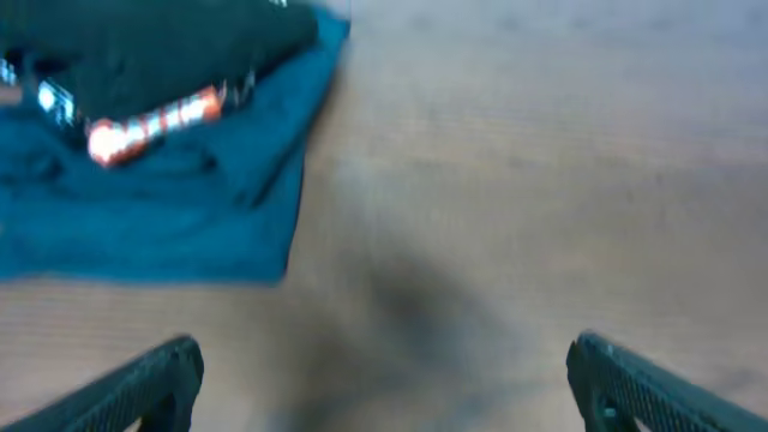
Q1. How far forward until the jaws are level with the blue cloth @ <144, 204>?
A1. Along the tool axis, the blue cloth @ <144, 204> sits beyond the tool tip by 6.7 in.

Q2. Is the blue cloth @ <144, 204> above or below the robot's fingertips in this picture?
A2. The blue cloth @ <144, 204> appears above the robot's fingertips in the picture.

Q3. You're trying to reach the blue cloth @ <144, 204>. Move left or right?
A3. Compared with the jaws, the blue cloth @ <144, 204> is off to the left.

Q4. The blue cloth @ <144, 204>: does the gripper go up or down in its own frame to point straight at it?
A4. In the gripper frame, the vertical direction toward the blue cloth @ <144, 204> is down.

